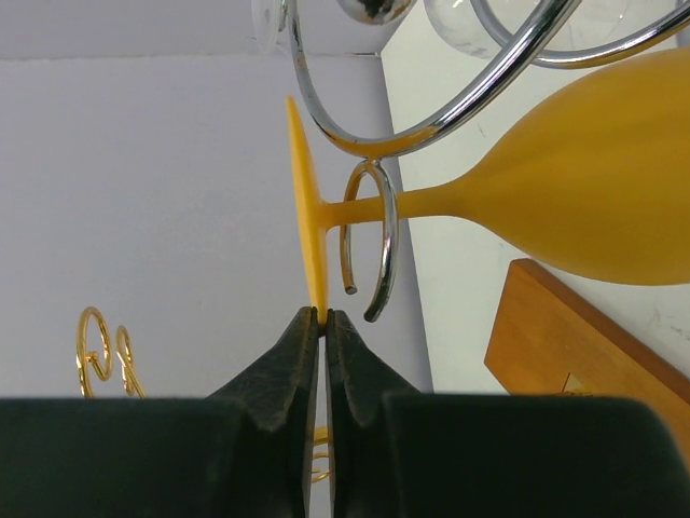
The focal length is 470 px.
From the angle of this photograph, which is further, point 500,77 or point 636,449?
point 500,77

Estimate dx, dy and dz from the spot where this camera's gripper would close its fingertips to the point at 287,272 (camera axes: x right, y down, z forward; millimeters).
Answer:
(-68, 0, 465)

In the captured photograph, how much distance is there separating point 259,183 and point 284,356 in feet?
1.77

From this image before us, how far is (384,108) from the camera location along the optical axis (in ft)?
2.25

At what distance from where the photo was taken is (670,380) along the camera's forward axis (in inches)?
11.51

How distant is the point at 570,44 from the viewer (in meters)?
0.35

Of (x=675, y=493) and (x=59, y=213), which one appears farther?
(x=59, y=213)

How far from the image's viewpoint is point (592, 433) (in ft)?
0.11

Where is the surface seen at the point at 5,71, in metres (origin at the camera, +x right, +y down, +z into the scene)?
(-0.402, -0.222, 0.535)

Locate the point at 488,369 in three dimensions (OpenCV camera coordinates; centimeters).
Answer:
(14.1, 10.9, 46.5)

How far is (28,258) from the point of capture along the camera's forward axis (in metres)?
0.52

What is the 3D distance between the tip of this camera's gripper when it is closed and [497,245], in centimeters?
35.3

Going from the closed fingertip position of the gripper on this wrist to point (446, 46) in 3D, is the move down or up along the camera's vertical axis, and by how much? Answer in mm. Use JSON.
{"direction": "up", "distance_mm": 248}

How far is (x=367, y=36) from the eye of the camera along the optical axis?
641 mm

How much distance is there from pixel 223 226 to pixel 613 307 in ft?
1.44

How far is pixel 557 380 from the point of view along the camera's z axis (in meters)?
0.38

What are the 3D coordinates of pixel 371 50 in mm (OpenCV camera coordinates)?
(38, -302, 675)

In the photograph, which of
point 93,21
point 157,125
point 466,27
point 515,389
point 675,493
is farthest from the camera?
point 157,125

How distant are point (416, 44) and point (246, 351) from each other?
434 millimetres

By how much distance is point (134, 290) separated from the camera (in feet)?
1.82

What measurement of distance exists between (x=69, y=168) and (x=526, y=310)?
1.730 feet

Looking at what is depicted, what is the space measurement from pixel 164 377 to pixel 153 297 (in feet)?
0.32

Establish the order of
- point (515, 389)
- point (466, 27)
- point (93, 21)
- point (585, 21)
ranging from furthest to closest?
point (93, 21)
point (515, 389)
point (585, 21)
point (466, 27)

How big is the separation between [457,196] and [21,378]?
0.56m

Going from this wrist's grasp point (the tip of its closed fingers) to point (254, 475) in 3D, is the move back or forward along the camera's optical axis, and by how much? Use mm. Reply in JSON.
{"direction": "back", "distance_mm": 108}

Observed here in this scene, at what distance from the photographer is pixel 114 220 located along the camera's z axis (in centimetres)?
55.6

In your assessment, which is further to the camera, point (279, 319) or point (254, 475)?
point (279, 319)
